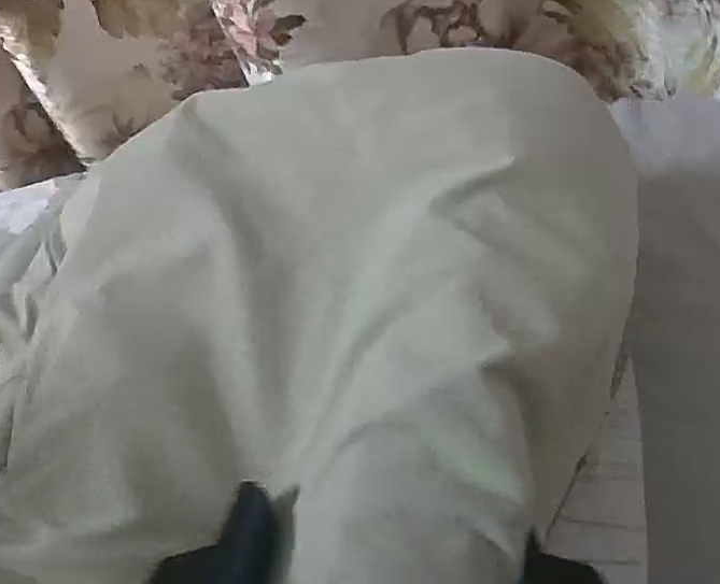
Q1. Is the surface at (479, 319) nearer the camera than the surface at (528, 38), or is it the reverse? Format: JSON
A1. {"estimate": "surface at (479, 319)"}

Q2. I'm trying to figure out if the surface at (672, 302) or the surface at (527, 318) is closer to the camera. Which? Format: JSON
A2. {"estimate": "surface at (527, 318)"}

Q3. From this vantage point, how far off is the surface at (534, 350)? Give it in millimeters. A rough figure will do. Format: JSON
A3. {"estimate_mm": 119}

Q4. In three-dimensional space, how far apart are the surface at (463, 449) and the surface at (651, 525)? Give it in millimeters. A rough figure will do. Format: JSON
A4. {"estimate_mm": 68}

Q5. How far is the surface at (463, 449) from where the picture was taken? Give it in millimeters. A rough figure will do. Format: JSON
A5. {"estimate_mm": 107}

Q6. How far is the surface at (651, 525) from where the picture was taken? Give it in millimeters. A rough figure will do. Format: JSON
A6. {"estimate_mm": 140}

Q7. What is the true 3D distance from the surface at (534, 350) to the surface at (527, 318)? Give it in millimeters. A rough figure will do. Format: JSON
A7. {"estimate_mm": 7}

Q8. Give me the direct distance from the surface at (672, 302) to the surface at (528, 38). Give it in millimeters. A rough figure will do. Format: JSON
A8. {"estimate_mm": 249}

